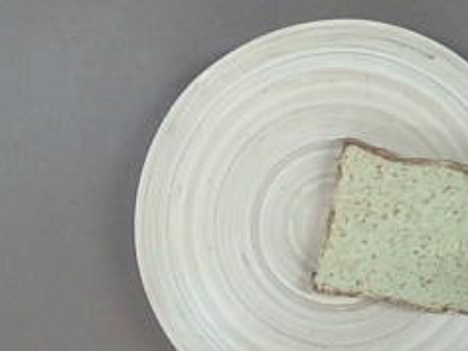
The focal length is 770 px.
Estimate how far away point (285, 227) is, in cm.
59.7
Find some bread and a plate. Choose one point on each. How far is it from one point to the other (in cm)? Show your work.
Bread: pixel (423, 233), depth ~ 56.5 cm
Plate: pixel (247, 144), depth ~ 58.0 cm
Gap across the image ~ 14.6 cm
Depth gap = 58.0 - 56.5 = 1.5 cm
Straight-line distance = sqrt(gap across the image**2 + depth gap**2) = sqrt(14.6**2 + 1.5**2) = 14.7 cm
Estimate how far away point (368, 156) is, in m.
0.56
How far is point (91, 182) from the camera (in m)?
0.60
